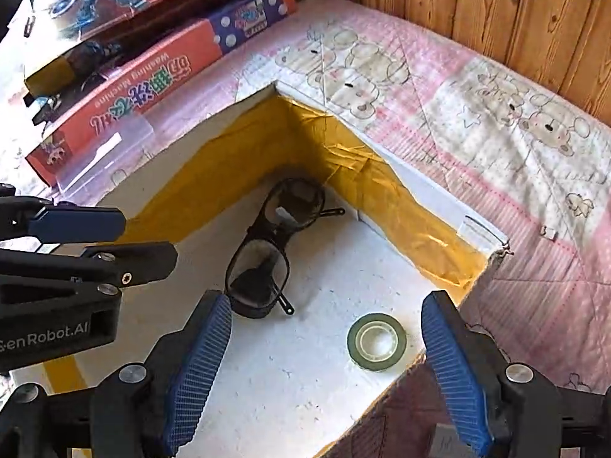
Question: Please work out how wide the tape roll at (375,340) is. Use cm.
Answer: 4.7

Question: What's the camera's distance to the tape roll at (375,340), in cm?
Answer: 29.4

Question: Give me the range from the camera to the box at (131,89). Use cm.
Answer: 45.7

